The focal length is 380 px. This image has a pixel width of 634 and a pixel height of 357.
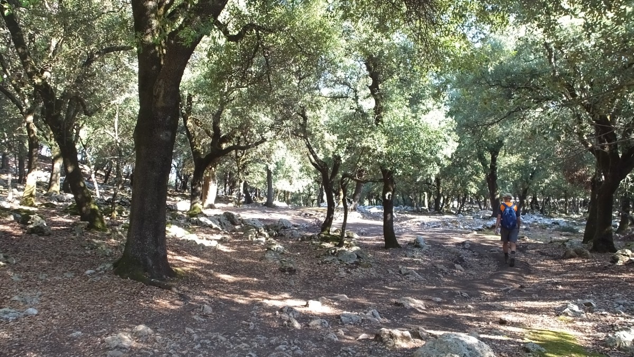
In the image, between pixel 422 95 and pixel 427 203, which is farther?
pixel 427 203

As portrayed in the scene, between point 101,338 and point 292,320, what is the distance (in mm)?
2494

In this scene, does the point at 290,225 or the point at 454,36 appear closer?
the point at 454,36

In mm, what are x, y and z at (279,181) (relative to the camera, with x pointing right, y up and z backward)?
(-4249, -386, -43219)

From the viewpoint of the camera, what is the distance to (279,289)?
812 cm

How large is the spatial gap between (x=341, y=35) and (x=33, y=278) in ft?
32.9

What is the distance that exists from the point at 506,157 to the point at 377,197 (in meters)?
31.4

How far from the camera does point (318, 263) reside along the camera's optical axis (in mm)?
10836

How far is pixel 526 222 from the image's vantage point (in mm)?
29172

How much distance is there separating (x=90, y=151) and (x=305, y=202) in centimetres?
5582

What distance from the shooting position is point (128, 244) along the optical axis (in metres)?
6.88

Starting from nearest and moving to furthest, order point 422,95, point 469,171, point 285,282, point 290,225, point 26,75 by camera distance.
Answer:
point 285,282 → point 26,75 → point 422,95 → point 290,225 → point 469,171

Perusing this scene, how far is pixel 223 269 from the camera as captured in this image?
9.08 meters

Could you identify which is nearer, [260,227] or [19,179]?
[260,227]

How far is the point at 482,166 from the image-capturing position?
92.6ft

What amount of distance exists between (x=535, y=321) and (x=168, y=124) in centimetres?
672

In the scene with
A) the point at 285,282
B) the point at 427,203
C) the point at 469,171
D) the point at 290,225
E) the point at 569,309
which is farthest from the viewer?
the point at 427,203

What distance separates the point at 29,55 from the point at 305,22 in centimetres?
673

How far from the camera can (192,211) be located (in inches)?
686

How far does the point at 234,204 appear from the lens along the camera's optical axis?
34938mm

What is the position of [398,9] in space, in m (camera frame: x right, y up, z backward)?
(1.81, 3.78, -8.57)

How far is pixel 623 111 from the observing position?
9.74 meters

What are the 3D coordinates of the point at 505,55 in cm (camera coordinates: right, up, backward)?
(576, 374, -1171)
